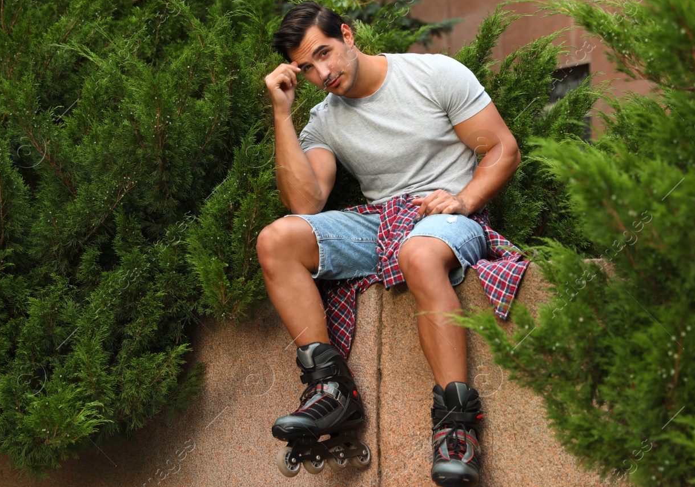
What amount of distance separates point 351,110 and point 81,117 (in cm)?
123

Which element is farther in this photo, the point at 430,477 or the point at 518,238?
the point at 518,238

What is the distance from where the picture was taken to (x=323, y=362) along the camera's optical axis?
306 centimetres

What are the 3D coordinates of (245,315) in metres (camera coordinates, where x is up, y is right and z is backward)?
(-0.30, -0.42, -3.47)

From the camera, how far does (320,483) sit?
3.30m

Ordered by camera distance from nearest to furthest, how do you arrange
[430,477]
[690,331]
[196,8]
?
[690,331] < [430,477] < [196,8]

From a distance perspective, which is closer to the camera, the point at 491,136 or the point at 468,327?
the point at 468,327

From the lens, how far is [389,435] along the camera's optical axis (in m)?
3.13

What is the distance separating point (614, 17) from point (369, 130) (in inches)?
47.7

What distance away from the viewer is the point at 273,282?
3139 mm

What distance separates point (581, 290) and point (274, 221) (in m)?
1.42

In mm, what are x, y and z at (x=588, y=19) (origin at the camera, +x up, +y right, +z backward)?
(645, 696, -2399)

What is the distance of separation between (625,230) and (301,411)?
57.4 inches

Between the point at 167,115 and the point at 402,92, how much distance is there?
3.22 feet

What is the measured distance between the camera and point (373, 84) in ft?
11.5

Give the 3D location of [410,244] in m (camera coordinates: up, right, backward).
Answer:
(-0.01, 0.23, -2.94)

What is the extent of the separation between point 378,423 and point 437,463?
0.49m

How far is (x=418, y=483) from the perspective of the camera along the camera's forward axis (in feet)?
9.95

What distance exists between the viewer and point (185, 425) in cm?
373

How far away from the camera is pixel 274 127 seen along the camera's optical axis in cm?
351

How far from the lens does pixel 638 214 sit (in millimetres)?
1836

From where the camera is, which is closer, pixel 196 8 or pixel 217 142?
pixel 217 142

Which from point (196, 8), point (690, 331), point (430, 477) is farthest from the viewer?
point (196, 8)
